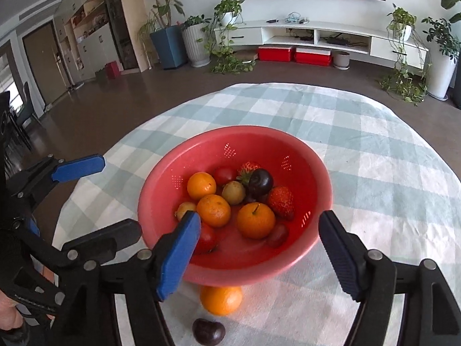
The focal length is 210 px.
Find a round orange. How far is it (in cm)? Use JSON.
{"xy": [213, 209], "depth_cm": 20.9}
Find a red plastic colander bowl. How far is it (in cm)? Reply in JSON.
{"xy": [240, 261], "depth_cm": 18.5}
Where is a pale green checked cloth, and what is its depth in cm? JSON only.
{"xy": [397, 194], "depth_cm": 22.8}
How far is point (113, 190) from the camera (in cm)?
27.4
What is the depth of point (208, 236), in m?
0.192
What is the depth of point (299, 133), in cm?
33.6
